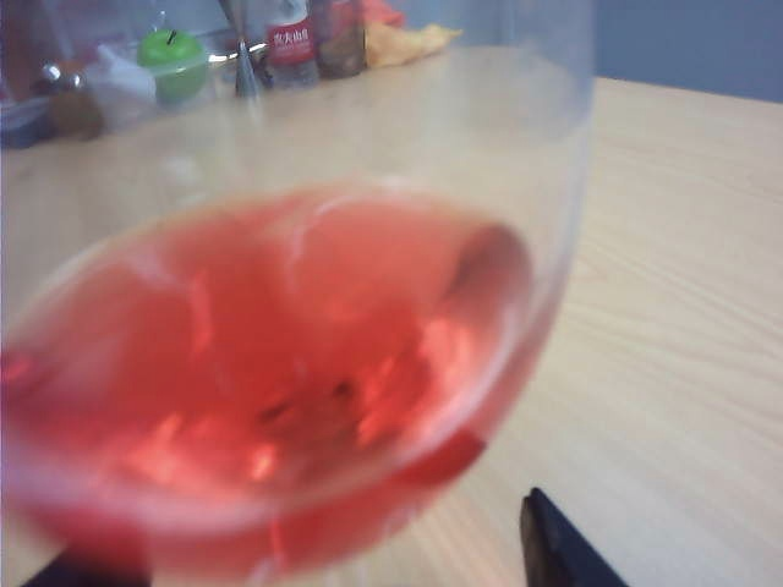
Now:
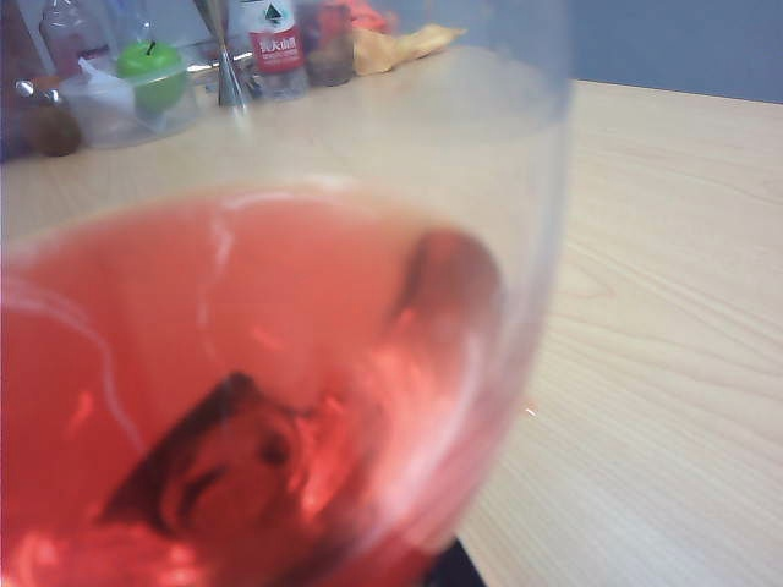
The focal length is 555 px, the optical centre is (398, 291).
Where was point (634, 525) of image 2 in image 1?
[620, 476]
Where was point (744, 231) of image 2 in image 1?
[732, 224]
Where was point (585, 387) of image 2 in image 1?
[581, 361]
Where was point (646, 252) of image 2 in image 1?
[641, 242]
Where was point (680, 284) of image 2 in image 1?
[671, 271]
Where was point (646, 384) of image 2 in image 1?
[636, 359]
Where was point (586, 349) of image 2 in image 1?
[583, 328]
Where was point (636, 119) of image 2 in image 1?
[637, 115]
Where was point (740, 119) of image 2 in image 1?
[736, 117]
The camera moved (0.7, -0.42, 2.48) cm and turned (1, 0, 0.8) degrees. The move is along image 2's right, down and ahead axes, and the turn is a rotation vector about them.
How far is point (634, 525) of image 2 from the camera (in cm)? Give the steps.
Same point in image 1: (620, 476)
Lens distortion: small
Without the rotation = (620, 476) rotated by (-1, 0, -0.8) degrees = (624, 484)
Shift in y = 484 - 525 = -41 px
Pixels from centre = 484 - 291 = 193 px
Depth = (focal length * move down - pixels from centre * move ahead) / shift = (555 * (-0.42) - 193 * 2.48) / (-41) = (-233.1 - 478.64) / (-41) = -711.74 / (-41) = 17.4 cm
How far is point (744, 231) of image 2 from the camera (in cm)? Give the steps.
Same point in image 1: (732, 224)
Lens distortion: small
Without the rotation = (732, 224) rotated by (-1, 0, -0.8) degrees = (730, 229)
Shift in x = 730 - 744 = -14 px
Pixels from centre = 730 - 398 = 332 px
Depth = (focal length * move right - pixels from centre * move ahead) / shift = (555 * 0.7 - 332 * 2.48) / (-14) = (388.5 - 823.36) / (-14) = -434.86 / (-14) = 31.1 cm
